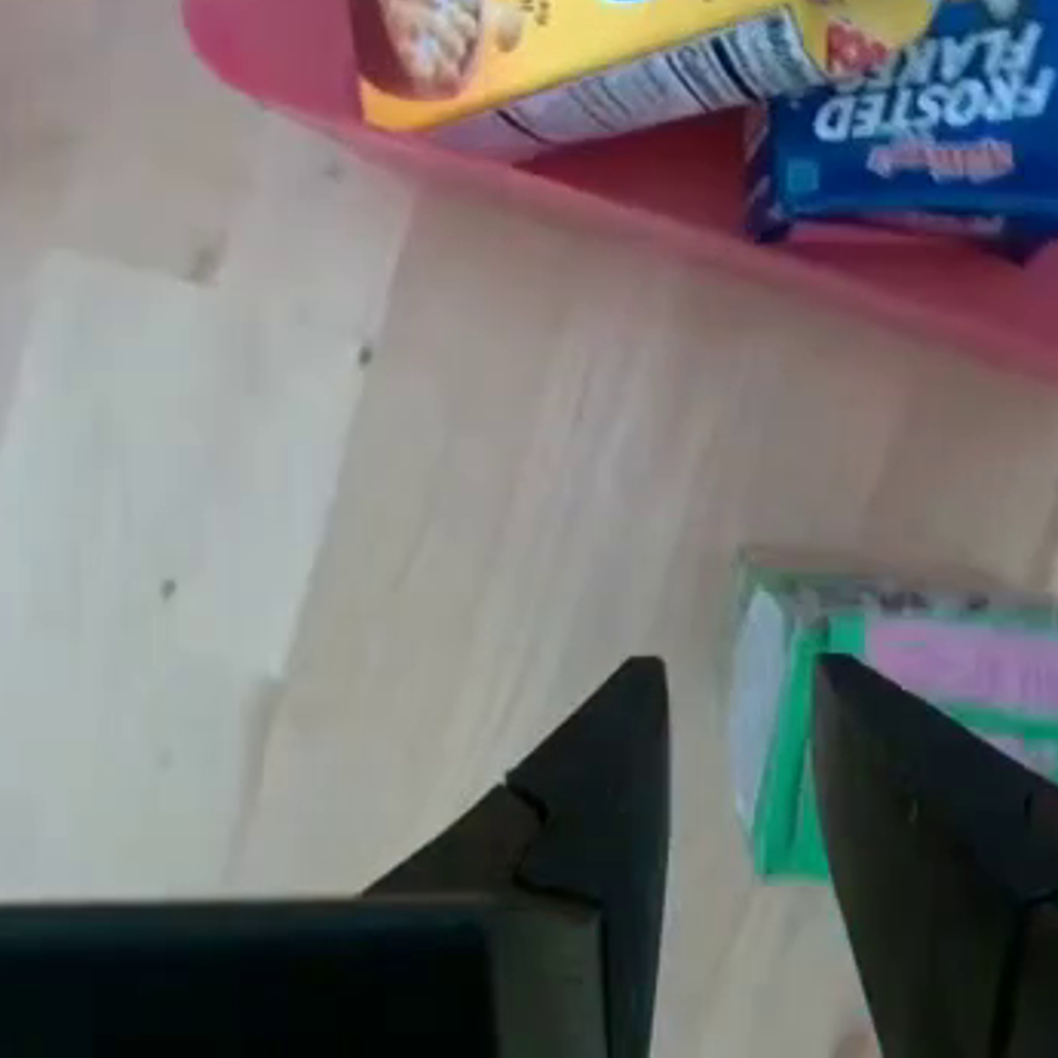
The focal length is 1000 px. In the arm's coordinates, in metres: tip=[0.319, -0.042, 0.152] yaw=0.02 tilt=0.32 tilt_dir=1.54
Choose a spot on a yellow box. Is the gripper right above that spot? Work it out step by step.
Yellow box: at (532, 50)
Going straight down, the gripper lands at: (671, 570)
Error right in the image ≈ -0.032 m
Error up in the image ≈ 0.112 m
Image right, in the arm's axes = (cos(yaw), sin(yaw)) = (cos(0.02), sin(0.02)) = (1.000, 0.020)
Image up, in the arm's axes = (-sin(yaw), cos(yaw)) = (-0.020, 1.000)
Move = error right × image right + error up × image up = -0.032 × (1.000, 0.020) + 0.112 × (-0.020, 1.000) = (-0.034, 0.111) m
New position = tip + move = (0.319, -0.042) + (-0.034, 0.111) = (0.285, 0.069) m
Distance to move = √((-0.034)² + 0.111²) = 0.116 m
Lined up (within 0.02 m)? 0.116 ≥ 0.02, so no
